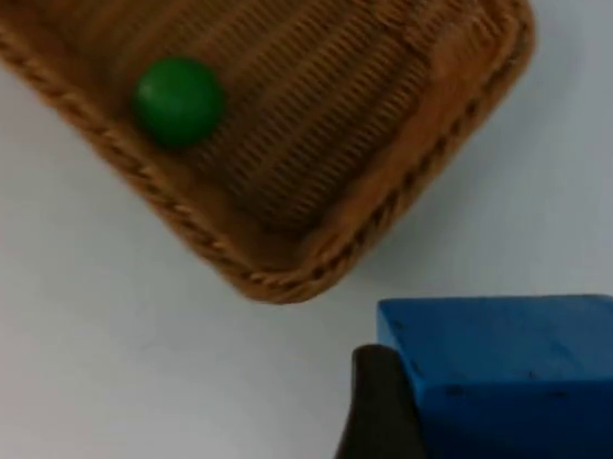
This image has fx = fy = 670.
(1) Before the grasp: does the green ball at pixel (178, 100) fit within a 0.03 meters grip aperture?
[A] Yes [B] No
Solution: [B] No
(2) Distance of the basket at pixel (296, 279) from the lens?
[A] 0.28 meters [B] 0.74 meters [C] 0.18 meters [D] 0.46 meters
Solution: [A] 0.28 meters
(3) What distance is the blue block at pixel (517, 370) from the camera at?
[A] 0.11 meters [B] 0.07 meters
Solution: [A] 0.11 meters
